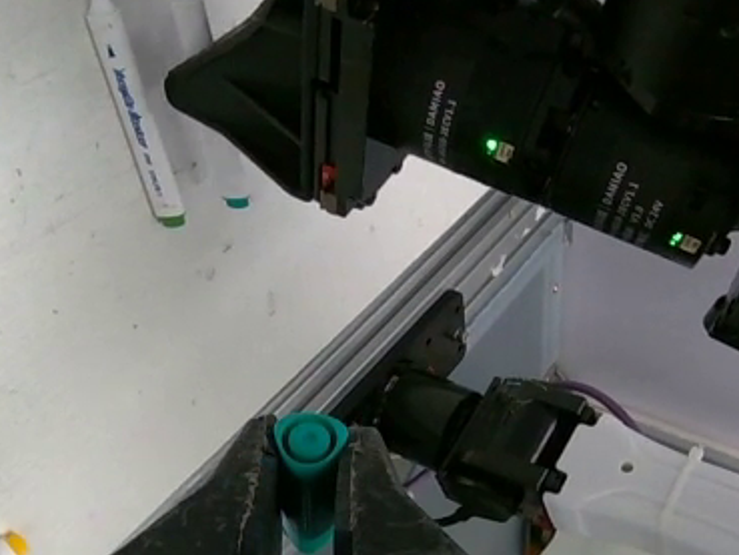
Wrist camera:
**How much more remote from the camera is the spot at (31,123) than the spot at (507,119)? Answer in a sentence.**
The gap is 0.056 metres.

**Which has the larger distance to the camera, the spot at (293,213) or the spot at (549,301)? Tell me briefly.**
the spot at (549,301)

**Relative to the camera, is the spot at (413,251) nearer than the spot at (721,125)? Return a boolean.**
false

